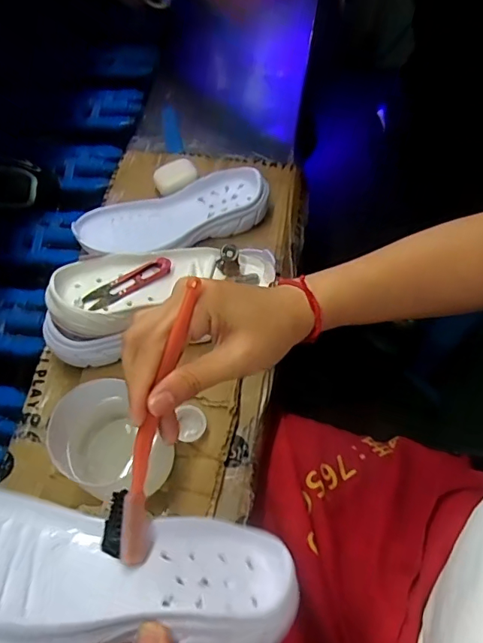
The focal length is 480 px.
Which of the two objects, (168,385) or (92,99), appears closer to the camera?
(168,385)

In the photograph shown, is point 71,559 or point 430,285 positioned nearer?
point 71,559

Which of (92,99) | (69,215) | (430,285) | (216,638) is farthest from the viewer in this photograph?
(92,99)

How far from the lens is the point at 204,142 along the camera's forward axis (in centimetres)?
76.0

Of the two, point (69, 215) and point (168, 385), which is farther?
point (69, 215)

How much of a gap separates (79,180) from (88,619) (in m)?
0.659

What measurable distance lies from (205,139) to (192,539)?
62.3 cm

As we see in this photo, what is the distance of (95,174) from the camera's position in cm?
75.1

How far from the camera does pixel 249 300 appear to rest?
28.9 cm

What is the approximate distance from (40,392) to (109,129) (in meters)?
0.509

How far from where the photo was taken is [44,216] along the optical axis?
70.5 centimetres

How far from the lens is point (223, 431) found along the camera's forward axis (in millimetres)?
471

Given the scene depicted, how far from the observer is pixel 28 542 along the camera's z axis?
0.263 m

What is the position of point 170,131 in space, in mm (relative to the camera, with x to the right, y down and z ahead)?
(-106, -277, 733)

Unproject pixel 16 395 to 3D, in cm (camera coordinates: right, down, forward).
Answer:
(-26.4, 8.7, 54.8)

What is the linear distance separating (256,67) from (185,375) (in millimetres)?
1355

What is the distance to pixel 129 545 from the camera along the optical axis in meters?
0.268

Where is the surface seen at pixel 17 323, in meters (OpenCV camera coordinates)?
(-0.280, 0.003, 0.594)

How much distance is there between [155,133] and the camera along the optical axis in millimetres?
739

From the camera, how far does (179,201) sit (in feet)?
2.055

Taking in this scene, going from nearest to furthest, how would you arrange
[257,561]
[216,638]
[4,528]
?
[216,638]
[4,528]
[257,561]

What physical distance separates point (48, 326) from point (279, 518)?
0.298m

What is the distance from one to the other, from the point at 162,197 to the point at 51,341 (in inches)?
9.98
